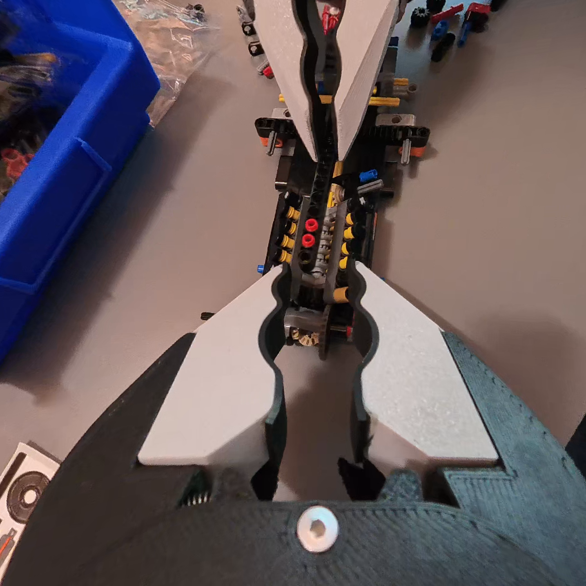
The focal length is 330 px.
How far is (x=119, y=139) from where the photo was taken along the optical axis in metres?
0.196

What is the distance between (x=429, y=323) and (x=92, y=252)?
204 millimetres

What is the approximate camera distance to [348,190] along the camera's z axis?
6.85 inches

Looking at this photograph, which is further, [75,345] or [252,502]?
[75,345]

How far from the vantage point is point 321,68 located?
19.7 centimetres

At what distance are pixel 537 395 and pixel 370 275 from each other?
0.120 metres

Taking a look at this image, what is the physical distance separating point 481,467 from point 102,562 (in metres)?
0.063

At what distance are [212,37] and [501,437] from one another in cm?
30.4

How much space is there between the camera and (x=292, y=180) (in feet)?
0.621

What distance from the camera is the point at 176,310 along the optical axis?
0.196 metres

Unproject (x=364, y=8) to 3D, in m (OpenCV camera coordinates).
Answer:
(0.030, -0.115, 0.134)

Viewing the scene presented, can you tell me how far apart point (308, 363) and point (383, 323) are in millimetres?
89

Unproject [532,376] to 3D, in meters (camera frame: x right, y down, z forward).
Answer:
(0.126, 0.044, 0.160)

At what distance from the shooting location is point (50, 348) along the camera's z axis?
0.652 feet

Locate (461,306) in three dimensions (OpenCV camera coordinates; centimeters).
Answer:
(9.4, 0.8, 17.5)

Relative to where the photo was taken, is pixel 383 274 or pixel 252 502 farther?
pixel 383 274

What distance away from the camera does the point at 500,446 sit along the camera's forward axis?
0.198 ft

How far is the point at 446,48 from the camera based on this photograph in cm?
22.0

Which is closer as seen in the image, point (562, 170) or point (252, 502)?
point (252, 502)

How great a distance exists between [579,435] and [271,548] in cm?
27.6

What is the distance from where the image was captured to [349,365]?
174 mm
